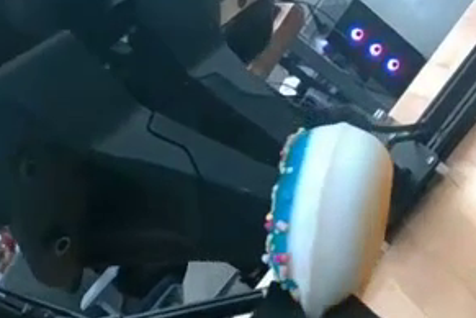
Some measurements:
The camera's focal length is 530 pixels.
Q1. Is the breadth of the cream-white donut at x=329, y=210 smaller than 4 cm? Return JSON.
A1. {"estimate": true}

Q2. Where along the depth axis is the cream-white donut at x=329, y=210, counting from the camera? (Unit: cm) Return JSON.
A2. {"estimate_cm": 9.3}

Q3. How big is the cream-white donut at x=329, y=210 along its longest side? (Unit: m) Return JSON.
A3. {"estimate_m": 0.037}

